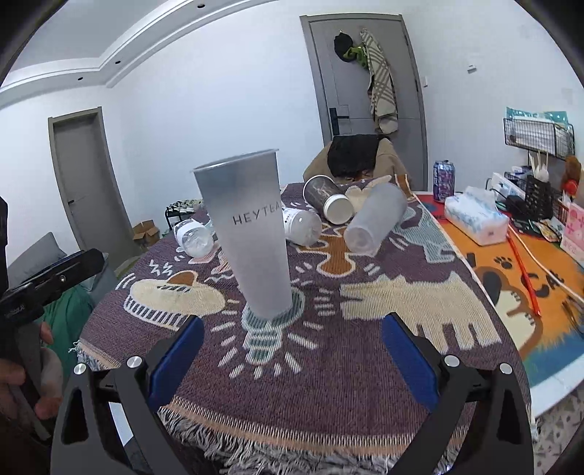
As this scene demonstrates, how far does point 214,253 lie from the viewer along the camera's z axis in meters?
0.454

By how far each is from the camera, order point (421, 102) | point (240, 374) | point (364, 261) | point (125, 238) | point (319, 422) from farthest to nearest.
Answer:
1. point (125, 238)
2. point (421, 102)
3. point (364, 261)
4. point (240, 374)
5. point (319, 422)

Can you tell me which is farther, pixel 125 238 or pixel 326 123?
pixel 125 238

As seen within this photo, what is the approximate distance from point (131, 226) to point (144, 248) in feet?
1.161

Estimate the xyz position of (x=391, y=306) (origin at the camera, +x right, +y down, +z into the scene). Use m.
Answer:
(0.120, 0.068, 0.245)

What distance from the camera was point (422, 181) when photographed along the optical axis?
5.575 feet

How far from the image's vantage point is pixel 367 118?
5.033 ft

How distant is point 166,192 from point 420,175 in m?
2.598

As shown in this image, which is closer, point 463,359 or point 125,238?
point 463,359

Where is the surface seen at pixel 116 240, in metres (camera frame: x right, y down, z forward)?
(-2.234, -0.119, 2.216)

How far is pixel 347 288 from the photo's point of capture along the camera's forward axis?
0.292m

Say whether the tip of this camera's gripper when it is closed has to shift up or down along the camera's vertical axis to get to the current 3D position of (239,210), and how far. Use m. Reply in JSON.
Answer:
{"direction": "up", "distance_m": 0.071}

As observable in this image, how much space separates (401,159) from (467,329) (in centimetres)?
185.2

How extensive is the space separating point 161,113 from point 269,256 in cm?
246.3

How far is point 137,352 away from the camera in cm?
23.1

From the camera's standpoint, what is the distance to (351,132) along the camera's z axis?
162.2 cm

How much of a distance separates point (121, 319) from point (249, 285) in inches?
10.48

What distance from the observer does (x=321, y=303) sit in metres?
0.276

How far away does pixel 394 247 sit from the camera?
1.177ft

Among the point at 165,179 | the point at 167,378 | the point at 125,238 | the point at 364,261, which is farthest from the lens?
the point at 125,238

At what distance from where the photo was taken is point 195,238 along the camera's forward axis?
422 mm

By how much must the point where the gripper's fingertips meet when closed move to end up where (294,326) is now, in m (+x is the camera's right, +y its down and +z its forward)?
(0.002, 0.051, 0.122)

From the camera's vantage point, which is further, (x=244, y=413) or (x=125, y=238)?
(x=125, y=238)

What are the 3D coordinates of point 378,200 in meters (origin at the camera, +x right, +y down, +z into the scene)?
(0.157, -0.090, 0.379)

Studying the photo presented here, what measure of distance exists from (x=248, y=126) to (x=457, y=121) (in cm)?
164.8

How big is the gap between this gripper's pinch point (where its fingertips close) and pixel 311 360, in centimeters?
10.8

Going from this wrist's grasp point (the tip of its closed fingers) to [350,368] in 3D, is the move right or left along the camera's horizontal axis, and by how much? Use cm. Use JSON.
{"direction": "right", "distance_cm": 5.6}
